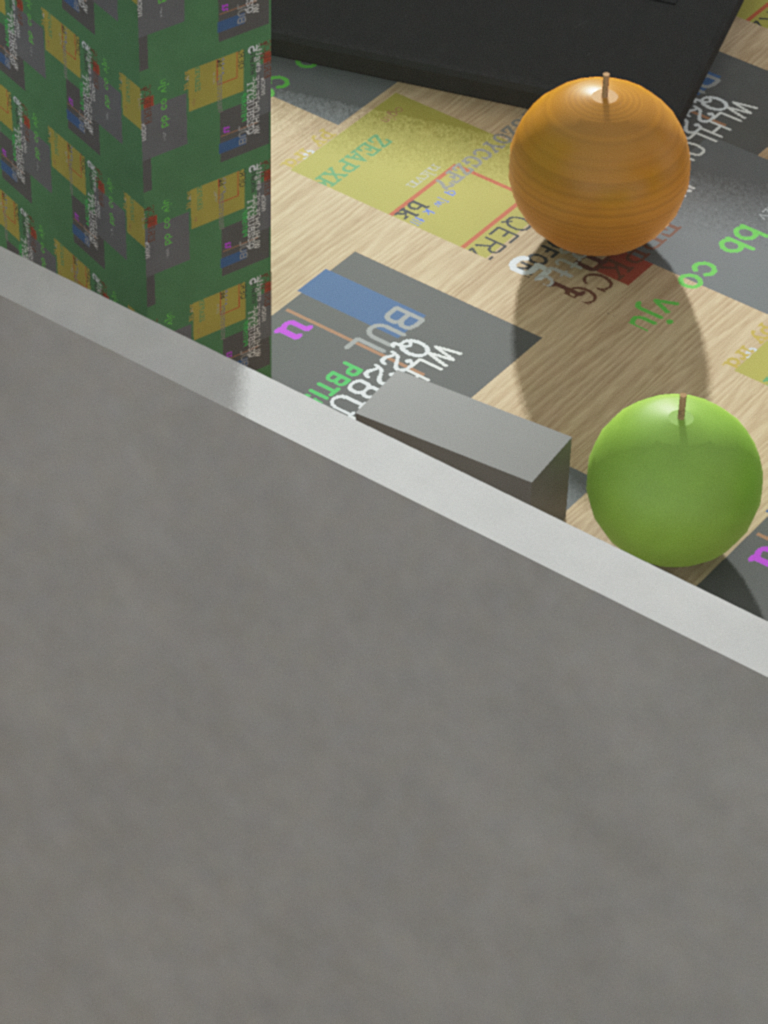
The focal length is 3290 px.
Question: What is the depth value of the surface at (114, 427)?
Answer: ~1066 mm.

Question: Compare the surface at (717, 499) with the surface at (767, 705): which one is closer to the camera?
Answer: The surface at (767, 705).

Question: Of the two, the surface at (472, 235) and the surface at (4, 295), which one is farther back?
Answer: The surface at (472, 235).

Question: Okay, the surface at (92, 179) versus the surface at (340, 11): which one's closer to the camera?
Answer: The surface at (92, 179).

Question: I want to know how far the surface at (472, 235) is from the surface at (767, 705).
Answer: ~420 mm.

